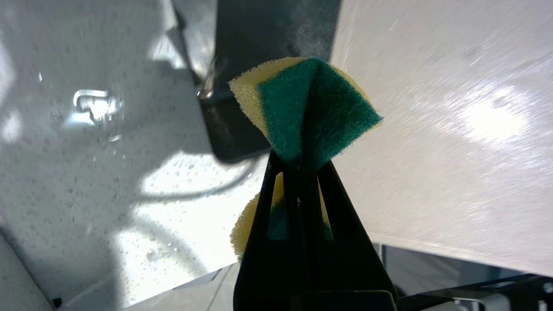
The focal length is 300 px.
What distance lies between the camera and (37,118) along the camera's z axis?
0.198 m

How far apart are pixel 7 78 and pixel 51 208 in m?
0.093

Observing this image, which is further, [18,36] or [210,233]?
[210,233]

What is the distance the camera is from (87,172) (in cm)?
21.8

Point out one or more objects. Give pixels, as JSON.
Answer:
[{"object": "board", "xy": [434, 130]}, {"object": "sponge", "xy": [305, 107]}]

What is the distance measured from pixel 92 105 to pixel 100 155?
3.7 cm

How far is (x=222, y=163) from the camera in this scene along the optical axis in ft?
0.836

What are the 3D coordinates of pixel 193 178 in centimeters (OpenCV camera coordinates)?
(-7.0, 1.9, 24.9)

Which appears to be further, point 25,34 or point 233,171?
point 233,171

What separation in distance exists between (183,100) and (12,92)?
0.107m

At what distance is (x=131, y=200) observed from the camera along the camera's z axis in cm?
23.6

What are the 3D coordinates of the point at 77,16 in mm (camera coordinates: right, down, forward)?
(-131, -91, 192)

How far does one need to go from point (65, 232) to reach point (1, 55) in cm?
12.9

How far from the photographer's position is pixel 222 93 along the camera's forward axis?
243 millimetres

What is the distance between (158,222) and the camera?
0.249m

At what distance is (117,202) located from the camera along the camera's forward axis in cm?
23.2

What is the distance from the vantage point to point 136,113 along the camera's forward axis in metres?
0.220
